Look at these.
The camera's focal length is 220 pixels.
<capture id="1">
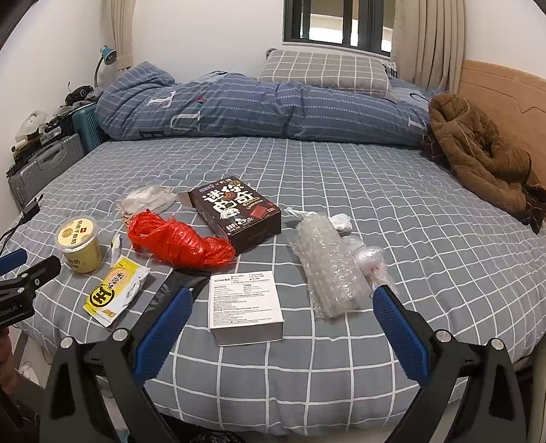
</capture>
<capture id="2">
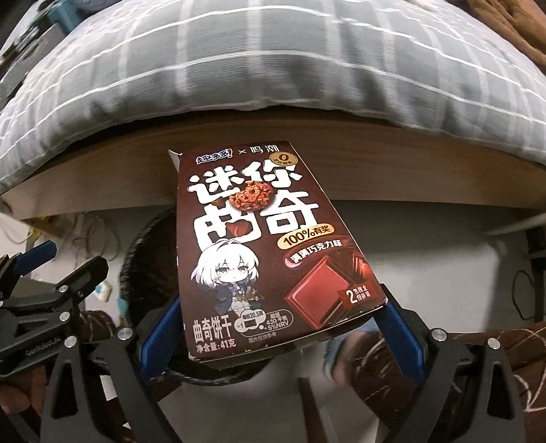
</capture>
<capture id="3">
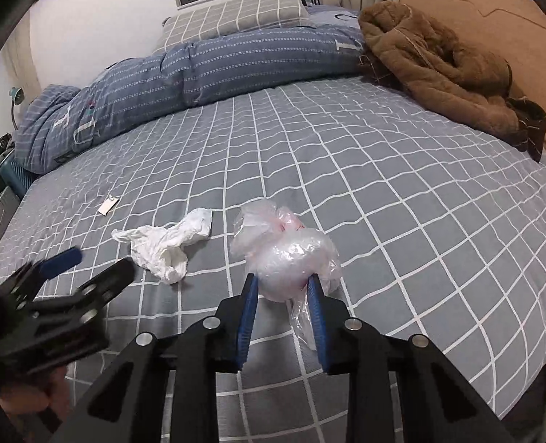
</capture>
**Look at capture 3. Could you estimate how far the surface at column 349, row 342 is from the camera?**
6.2 cm

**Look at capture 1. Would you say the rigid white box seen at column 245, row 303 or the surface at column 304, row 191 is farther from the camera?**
the surface at column 304, row 191

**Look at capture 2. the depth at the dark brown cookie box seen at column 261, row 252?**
10.6 cm

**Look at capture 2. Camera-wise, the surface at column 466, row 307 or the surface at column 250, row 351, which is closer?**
the surface at column 250, row 351

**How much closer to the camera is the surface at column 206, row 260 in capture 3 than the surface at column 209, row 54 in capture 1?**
79.9 cm

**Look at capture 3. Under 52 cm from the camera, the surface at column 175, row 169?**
yes

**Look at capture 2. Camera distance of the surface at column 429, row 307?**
47.3 cm

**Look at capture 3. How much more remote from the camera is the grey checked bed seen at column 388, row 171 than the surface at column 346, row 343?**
18.4 cm

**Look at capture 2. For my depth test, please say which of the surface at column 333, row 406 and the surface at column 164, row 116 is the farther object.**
the surface at column 333, row 406

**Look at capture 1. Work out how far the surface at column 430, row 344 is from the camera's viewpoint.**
5.7 cm

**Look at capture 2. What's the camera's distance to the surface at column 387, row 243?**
53.8 cm

